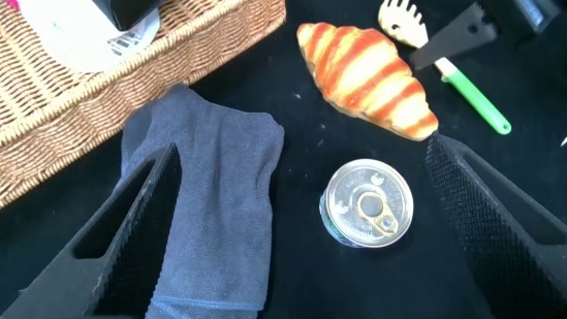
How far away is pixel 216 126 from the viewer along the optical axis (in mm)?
275

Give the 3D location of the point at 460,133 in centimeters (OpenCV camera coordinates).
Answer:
(16.7, -2.4, 31.7)

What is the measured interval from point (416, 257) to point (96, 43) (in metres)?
0.325

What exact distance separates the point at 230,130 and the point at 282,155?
49 millimetres

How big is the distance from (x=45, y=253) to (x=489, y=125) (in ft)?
1.308

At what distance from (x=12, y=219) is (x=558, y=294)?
1.056 ft

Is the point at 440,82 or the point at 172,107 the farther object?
the point at 440,82

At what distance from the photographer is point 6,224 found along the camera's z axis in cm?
24.8

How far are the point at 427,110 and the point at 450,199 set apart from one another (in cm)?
20.5

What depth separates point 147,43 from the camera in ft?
0.991

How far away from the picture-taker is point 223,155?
26.9 cm

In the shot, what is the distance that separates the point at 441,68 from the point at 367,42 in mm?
89

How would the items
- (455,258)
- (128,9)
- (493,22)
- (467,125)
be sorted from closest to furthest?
(493,22) < (128,9) < (455,258) < (467,125)

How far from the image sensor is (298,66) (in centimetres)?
32.4

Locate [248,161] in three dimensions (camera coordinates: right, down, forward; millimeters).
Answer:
(-28, 2, 270)

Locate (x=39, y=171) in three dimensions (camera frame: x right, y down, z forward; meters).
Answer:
(-0.189, 0.010, 0.252)

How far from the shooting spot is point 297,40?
334 mm

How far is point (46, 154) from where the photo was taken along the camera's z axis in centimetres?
24.4

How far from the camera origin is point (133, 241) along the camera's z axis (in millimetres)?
84

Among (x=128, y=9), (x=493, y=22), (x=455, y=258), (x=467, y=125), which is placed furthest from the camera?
(x=467, y=125)

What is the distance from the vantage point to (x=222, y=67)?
12.37 inches

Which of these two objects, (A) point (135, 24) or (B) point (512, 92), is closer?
(A) point (135, 24)

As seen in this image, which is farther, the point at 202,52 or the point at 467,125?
the point at 467,125
